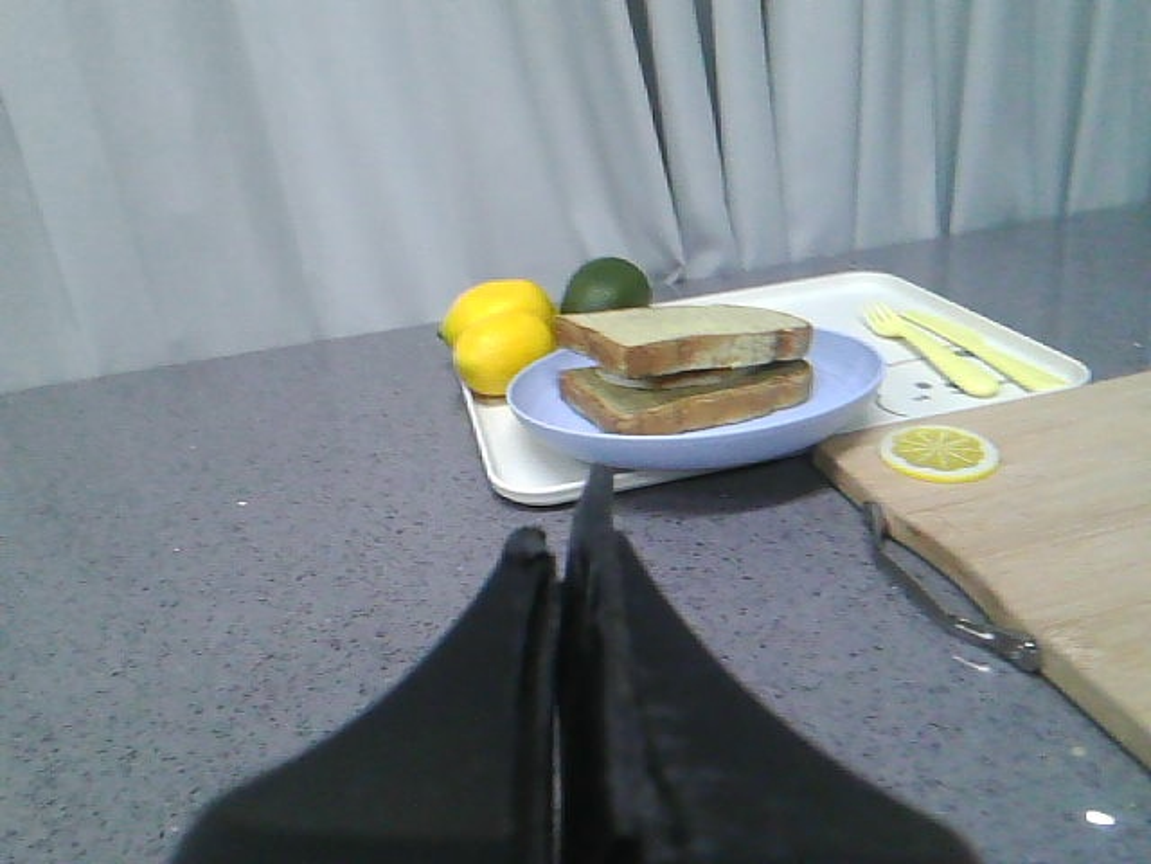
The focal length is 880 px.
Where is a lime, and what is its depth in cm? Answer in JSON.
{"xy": [608, 283], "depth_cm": 65.6}
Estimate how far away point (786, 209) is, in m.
0.85
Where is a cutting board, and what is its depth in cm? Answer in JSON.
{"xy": [1045, 540], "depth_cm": 38.6}
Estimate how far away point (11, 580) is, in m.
0.47
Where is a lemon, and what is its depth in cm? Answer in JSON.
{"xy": [941, 454], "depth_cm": 45.5}
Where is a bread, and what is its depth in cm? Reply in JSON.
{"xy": [617, 409], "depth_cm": 49.8}
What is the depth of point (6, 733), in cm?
36.3
